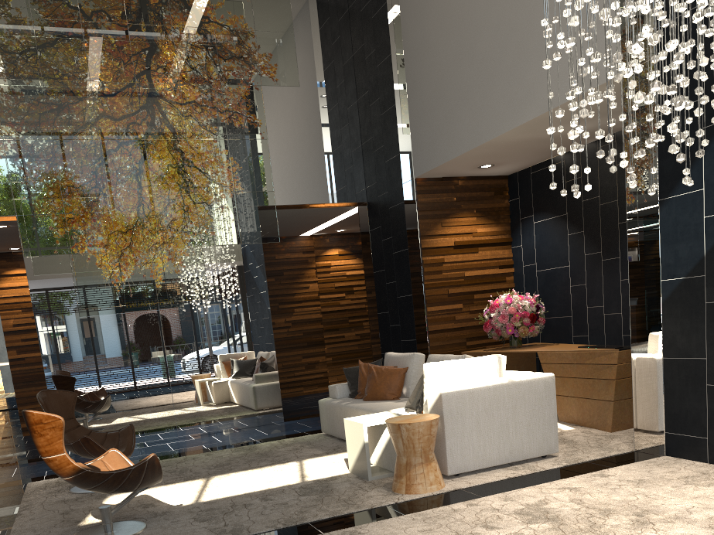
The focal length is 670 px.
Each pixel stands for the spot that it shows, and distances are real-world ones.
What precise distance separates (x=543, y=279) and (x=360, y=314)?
487 cm

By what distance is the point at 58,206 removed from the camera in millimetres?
7131

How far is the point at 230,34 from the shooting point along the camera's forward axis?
8070 mm

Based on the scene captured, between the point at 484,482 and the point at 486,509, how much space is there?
67 centimetres

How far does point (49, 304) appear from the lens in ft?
25.6

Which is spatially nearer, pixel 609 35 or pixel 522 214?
pixel 609 35

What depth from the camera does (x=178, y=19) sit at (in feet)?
25.8

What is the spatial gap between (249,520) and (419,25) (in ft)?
19.1

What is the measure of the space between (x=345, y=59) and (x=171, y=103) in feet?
9.17

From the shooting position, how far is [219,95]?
7937mm

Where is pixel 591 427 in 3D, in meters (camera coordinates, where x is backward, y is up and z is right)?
(-6.20, -1.48, 2.23)

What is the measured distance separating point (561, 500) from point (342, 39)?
7.25 metres

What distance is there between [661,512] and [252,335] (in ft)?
19.6

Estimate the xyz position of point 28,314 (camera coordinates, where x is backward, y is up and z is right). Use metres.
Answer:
(-10.33, -0.70, -5.06)

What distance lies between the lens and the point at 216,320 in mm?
8532

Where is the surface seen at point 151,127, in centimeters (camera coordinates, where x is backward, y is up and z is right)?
(-760, 144, -218)

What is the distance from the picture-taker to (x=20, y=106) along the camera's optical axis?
7.13 meters

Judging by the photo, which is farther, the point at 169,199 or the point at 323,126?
the point at 323,126

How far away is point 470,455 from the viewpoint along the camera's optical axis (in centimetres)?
484

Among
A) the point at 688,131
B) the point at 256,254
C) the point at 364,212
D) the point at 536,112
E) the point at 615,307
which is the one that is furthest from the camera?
the point at 364,212

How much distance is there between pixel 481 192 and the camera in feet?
28.3

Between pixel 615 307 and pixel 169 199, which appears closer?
pixel 615 307

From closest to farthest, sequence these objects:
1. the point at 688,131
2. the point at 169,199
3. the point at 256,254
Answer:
the point at 688,131 < the point at 169,199 < the point at 256,254
